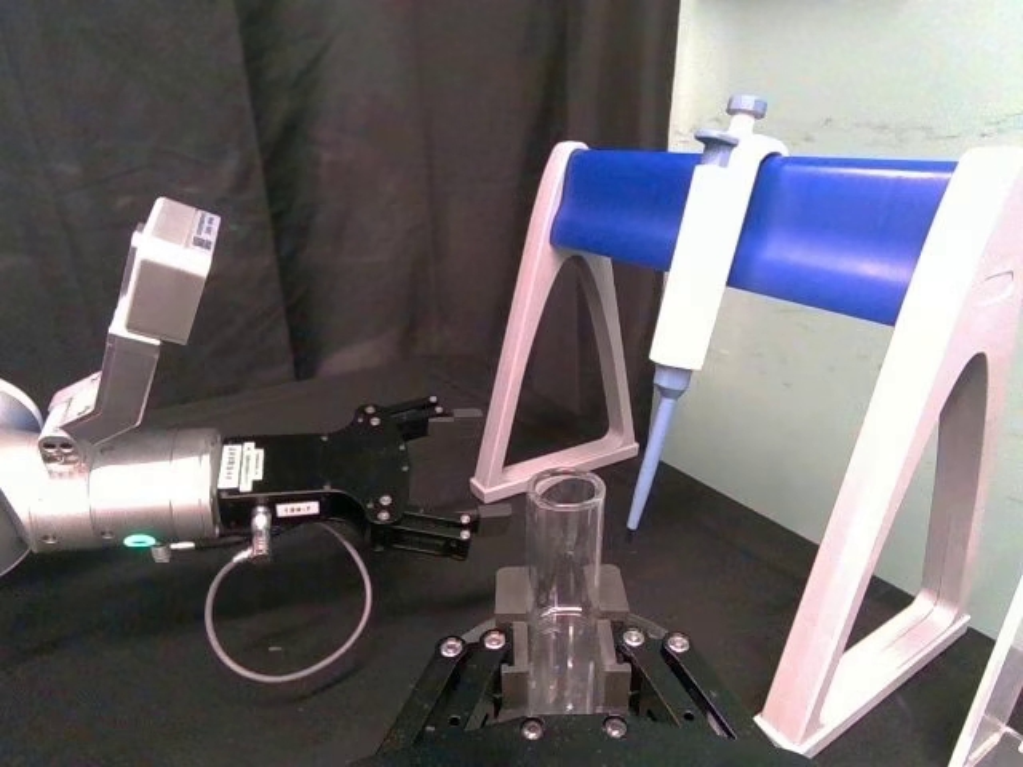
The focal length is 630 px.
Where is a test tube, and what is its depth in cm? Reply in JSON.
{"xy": [569, 544], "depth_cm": 13.8}
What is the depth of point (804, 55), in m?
0.677
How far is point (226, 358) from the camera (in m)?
0.719
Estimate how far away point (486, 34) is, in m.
0.716
